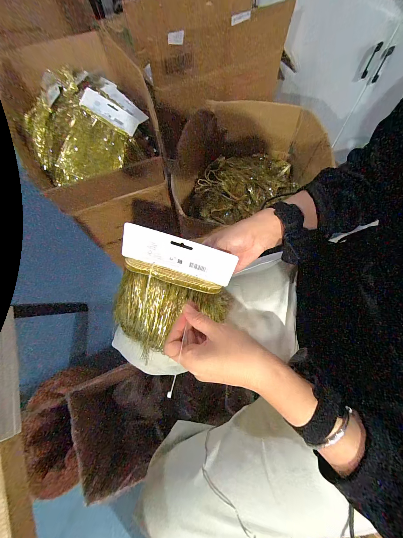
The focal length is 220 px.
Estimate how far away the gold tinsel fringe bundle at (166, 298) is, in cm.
37.1
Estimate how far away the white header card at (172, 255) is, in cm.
32.1
